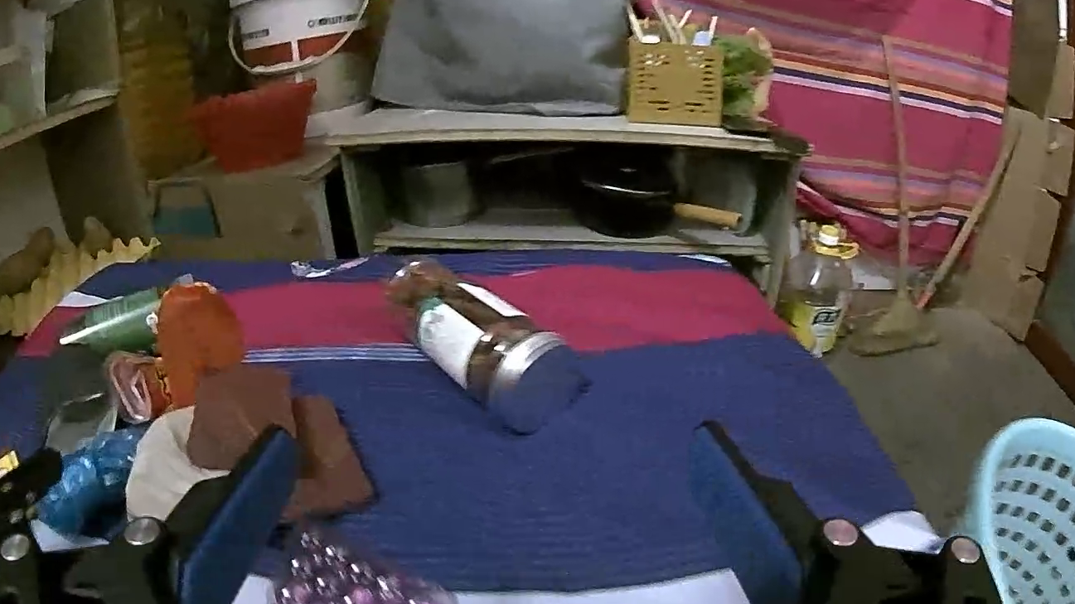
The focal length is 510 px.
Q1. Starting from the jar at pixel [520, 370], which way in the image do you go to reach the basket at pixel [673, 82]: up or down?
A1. up

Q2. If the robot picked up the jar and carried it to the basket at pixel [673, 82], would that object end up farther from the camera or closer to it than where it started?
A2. farther

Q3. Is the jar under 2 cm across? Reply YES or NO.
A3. NO

